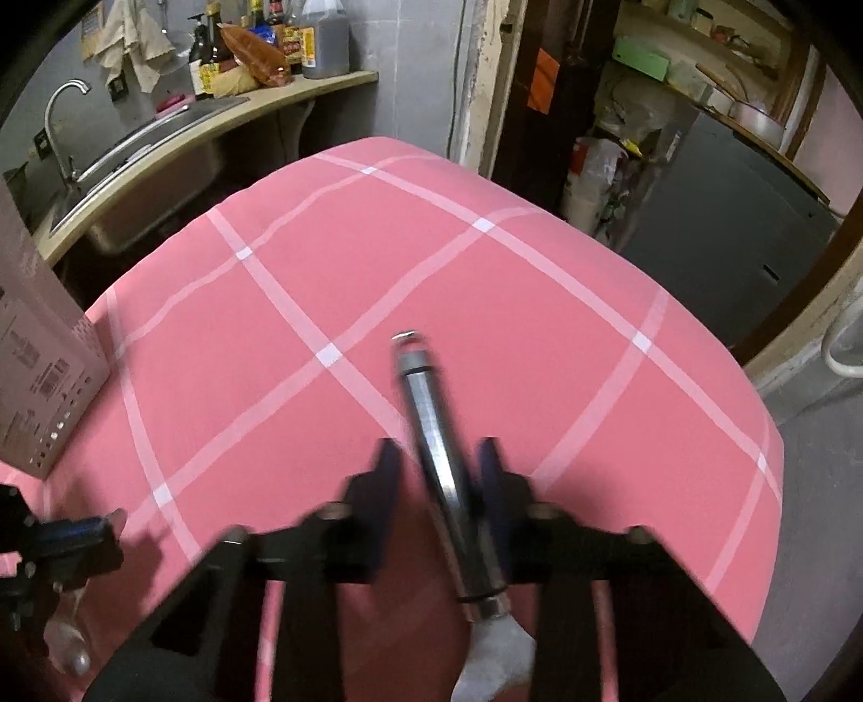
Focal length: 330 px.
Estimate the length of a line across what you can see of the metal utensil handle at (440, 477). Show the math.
Physical size ≈ 1.5 cm
Edges: (425, 482), (467, 469)
Apparent size = sqrt((467 - 425)^2 + (482 - 469)^2) = 44 px
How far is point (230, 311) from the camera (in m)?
0.15
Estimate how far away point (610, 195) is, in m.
1.17
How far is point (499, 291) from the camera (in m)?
0.15
